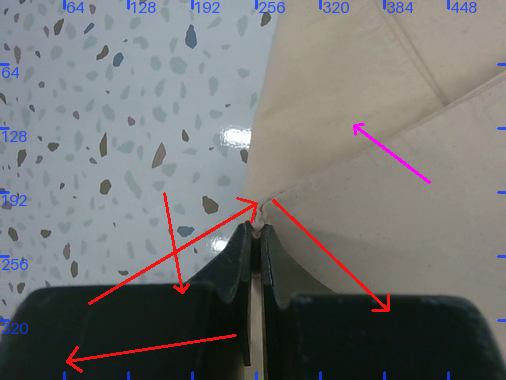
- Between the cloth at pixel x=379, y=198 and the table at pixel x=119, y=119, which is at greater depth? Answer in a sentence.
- When the cloth at pixel x=379, y=198 and the table at pixel x=119, y=119 are compared by camera distance, the farther is the table.
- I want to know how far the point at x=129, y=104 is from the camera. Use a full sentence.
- The distance between the camera and the point at x=129, y=104 comes out to 0.320 metres.
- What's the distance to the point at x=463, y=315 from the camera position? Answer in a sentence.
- Measured from the camera, the point at x=463, y=315 is 0.032 metres away.
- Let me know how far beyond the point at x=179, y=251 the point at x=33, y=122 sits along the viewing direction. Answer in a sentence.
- The offset in depth of the point at x=33, y=122 relative to the point at x=179, y=251 is 0.060 metres.
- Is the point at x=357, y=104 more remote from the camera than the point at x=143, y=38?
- Nope.
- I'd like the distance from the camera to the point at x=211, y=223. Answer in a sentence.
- In camera coordinates, the point at x=211, y=223 has a depth of 0.297 metres.
